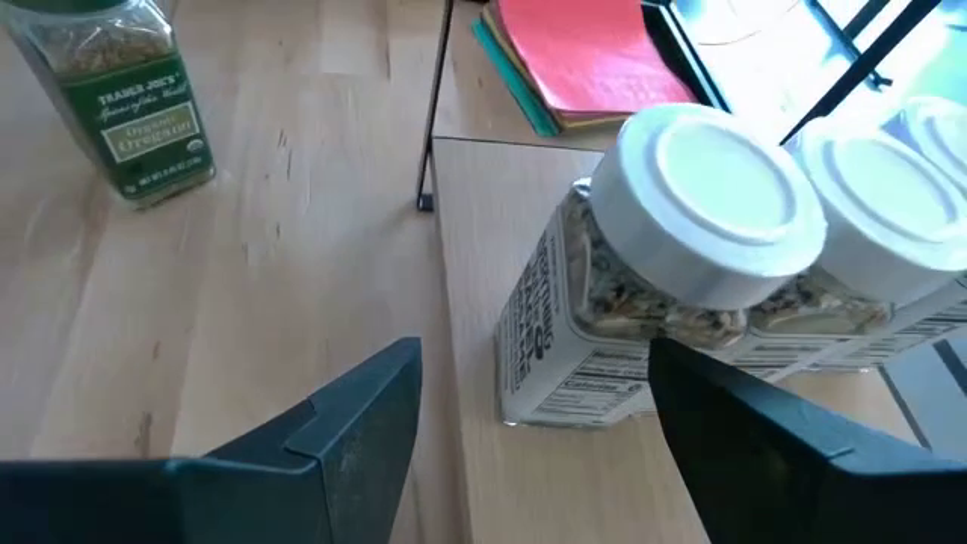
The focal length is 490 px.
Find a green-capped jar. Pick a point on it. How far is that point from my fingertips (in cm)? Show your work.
Where the fingertips would meet: pixel (540, 358), depth ≈ 10.9 cm
Green-capped jar: pixel (115, 91), depth ≈ 17.9 cm
Ahead = object depth - fingertip depth = 17.9 - 10.9 = 7.0 cm
Right of the fingertips ≈ -15.0 cm
Down from the fingertips ≈ -8.6 cm
Total distance = √(ahead² + right² + down²) = √(7.0² + (-15.0)² + (-8.6)²) = 18.7 cm
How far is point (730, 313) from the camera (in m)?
0.106
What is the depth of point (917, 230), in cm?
10.4
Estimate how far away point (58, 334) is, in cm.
19.1
